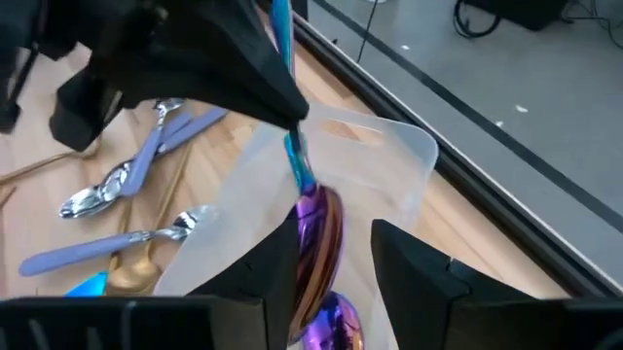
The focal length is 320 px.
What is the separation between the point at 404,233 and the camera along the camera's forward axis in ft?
0.306

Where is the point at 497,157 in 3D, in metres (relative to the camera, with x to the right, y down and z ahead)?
(0.798, -0.078, 1.338)

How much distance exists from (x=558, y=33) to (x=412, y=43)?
2.839 feet

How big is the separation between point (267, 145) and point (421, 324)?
293mm

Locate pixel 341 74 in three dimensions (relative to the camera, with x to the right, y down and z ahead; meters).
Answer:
(0.039, -0.130, 0.401)

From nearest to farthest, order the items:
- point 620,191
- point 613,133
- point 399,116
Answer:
point 399,116 → point 620,191 → point 613,133

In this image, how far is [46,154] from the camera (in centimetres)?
34.7

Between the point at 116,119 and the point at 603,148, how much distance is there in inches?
70.79

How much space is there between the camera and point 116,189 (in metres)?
0.306

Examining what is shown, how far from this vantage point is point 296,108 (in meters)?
0.162

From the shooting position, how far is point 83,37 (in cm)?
12.6

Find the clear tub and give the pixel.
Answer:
[389,157]

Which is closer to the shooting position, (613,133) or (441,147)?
(441,147)

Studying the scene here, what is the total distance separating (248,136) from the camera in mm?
357

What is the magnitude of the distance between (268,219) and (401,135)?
0.141m

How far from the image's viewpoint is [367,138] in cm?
35.1

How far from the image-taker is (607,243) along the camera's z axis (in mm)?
1125
